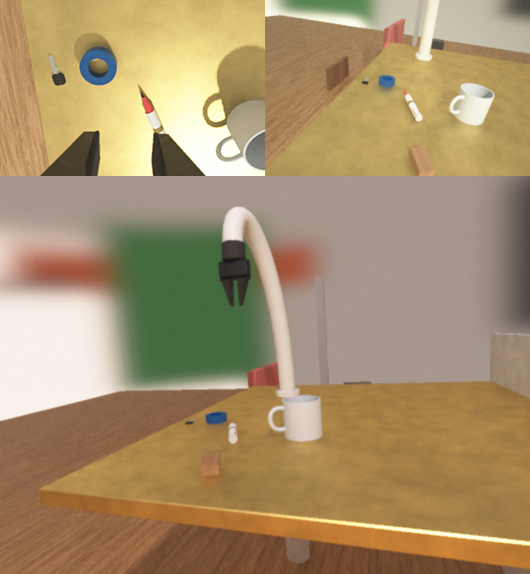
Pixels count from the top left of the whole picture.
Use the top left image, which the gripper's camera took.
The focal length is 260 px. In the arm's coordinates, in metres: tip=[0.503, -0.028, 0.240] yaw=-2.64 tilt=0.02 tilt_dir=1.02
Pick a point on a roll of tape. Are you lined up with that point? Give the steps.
Roll of tape: at (93, 75)
Going straight down, the gripper lands at: (133, 14)
Offset right in the image ~ -0.061 m
Offset up in the image ~ -0.095 m
Image right, in the arm's axes = (cos(yaw), sin(yaw)) = (cos(-2.64), sin(-2.64)) = (-0.877, -0.481)
Image up, in the arm's axes = (-sin(yaw), cos(yaw)) = (0.481, -0.877)
Move = offset right * image right + offset up * image up = -0.061 * (-0.877, -0.481) + (-0.095) * (0.481, -0.877) = (0.008, 0.113) m
Target = tip + move = (0.503, -0.028) + (0.008, 0.113) = (0.511, 0.085) m
Distance to move = sqrt(0.008**2 + 0.113**2) = 0.113 m
Lined up (within 0.02 m)? 0.113 >= 0.02, so no
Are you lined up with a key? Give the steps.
Key: at (56, 75)
Going straight down, the gripper lands at: (133, 14)
Offset right in the image ~ -0.125 m
Offset up in the image ~ -0.101 m
Image right, in the arm's axes = (cos(yaw), sin(yaw)) = (cos(-2.64), sin(-2.64)) = (-0.877, -0.481)
Image up, in the arm's axes = (-sin(yaw), cos(yaw)) = (0.481, -0.877)
Move = offset right * image right + offset up * image up = -0.125 * (-0.877, -0.481) + (-0.101) * (0.481, -0.877) = (0.061, 0.149) m
Target = tip + move = (0.503, -0.028) + (0.061, 0.149) = (0.564, 0.121) m
Distance to move = sqrt(0.061**2 + 0.149**2) = 0.161 m
Lined up (within 0.02 m)? 0.161 >= 0.02, so no
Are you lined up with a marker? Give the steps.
Marker: at (152, 117)
Going straight down, the gripper lands at: (133, 14)
Offset right in the image ~ 0.038 m
Offset up in the image ~ -0.167 m
Image right, in the arm's axes = (cos(yaw), sin(yaw)) = (cos(-2.64), sin(-2.64)) = (-0.877, -0.481)
Image up, in the arm's axes = (-sin(yaw), cos(yaw)) = (0.481, -0.877)
Move = offset right * image right + offset up * image up = 0.038 * (-0.877, -0.481) + (-0.167) * (0.481, -0.877) = (-0.114, 0.128) m
Target = tip + move = (0.503, -0.028) + (-0.114, 0.128) = (0.389, 0.100) m
Distance to move = sqrt((-0.114)**2 + 0.128**2) = 0.171 m
Lined up (within 0.02 m)? 0.171 >= 0.02, so no
